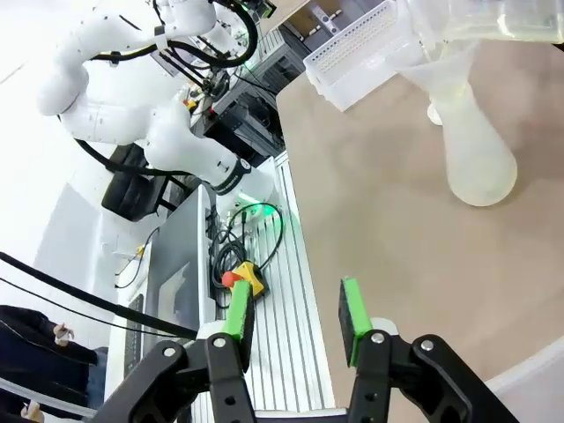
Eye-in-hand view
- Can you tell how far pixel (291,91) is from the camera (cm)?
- 89.2 cm
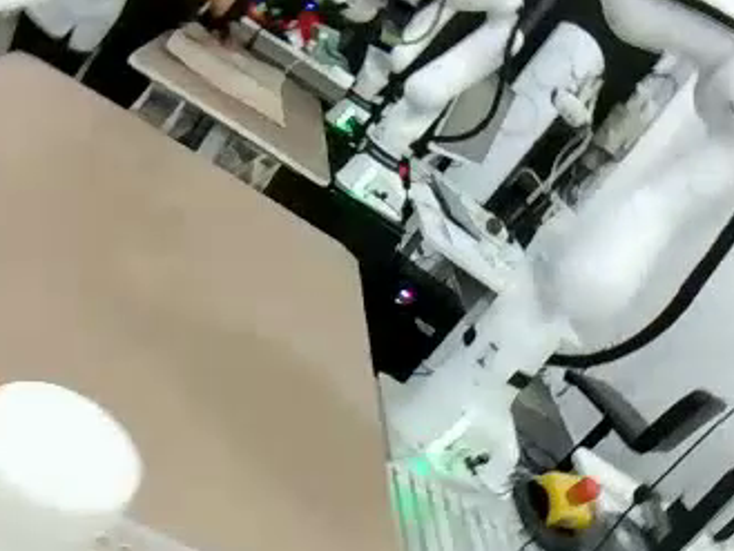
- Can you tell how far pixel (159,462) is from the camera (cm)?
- 52.7 cm
